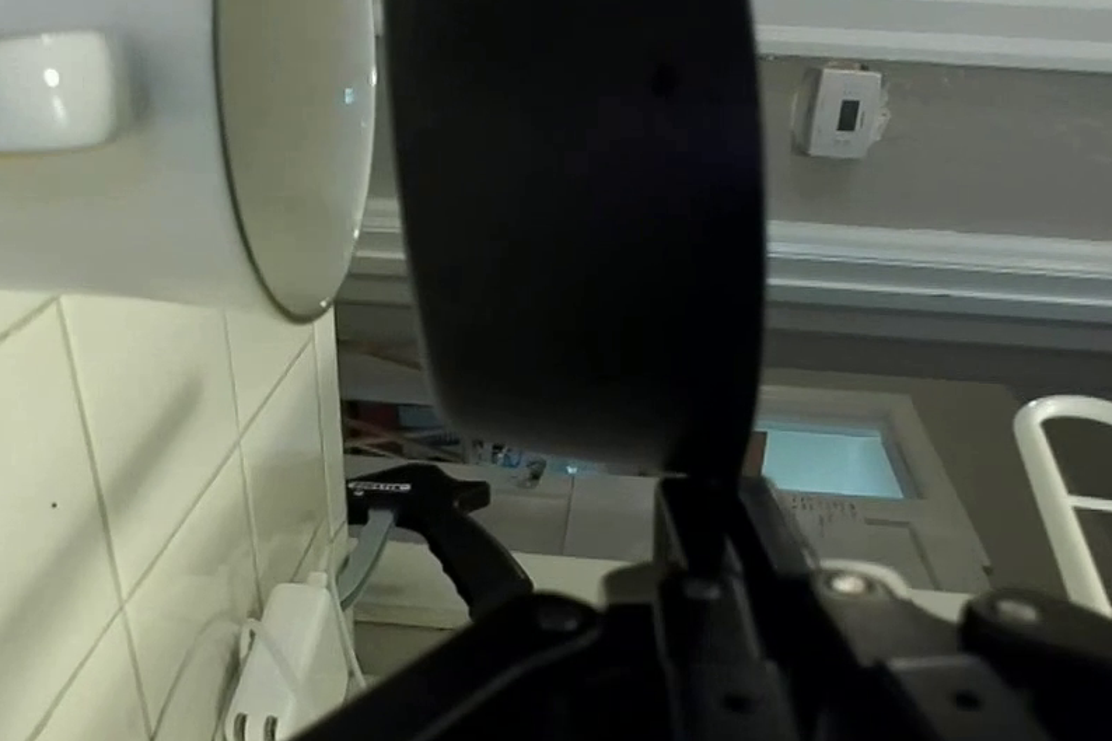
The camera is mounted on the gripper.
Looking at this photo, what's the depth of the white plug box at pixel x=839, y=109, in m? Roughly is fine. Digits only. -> 1.46
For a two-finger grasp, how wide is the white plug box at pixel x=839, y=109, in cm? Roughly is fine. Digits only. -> 13
